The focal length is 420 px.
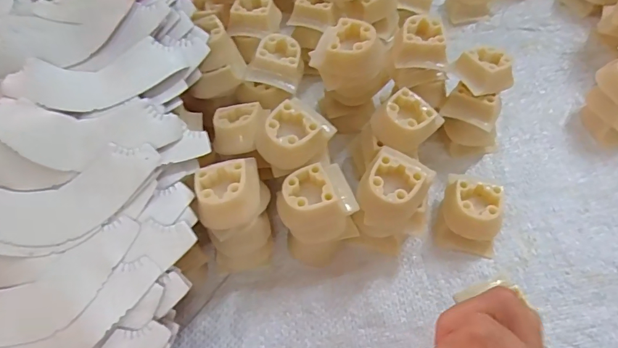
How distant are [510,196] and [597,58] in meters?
0.172

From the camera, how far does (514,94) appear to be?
364 mm

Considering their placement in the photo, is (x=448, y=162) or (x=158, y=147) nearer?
(x=158, y=147)

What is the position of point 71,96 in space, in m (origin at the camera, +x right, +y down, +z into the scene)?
(-0.143, -0.047, 0.254)

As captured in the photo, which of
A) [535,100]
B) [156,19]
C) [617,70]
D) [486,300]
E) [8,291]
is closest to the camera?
[486,300]

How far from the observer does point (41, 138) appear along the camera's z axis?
0.238 m

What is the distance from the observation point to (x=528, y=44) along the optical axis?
0.392 m

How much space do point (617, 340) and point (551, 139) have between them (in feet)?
0.496

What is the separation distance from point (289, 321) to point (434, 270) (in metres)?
0.103

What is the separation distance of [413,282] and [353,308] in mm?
44

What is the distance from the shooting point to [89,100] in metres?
0.254

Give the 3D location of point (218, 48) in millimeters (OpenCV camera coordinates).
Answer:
(-64, -88, 296)

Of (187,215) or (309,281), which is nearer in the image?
(187,215)

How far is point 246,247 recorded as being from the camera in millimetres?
270

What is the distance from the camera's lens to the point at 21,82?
0.258 m

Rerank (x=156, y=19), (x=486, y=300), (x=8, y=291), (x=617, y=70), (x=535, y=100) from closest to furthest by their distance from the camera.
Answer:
(x=486, y=300) < (x=8, y=291) < (x=156, y=19) < (x=617, y=70) < (x=535, y=100)

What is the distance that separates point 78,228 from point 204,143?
0.086m

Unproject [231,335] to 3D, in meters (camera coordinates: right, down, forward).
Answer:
(-0.049, 0.103, 0.269)

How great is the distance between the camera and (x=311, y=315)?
0.274 metres

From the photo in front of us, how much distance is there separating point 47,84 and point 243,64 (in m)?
0.125

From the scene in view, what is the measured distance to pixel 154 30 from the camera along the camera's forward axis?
0.270 m

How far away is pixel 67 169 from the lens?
241mm

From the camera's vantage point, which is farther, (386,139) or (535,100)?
(535,100)
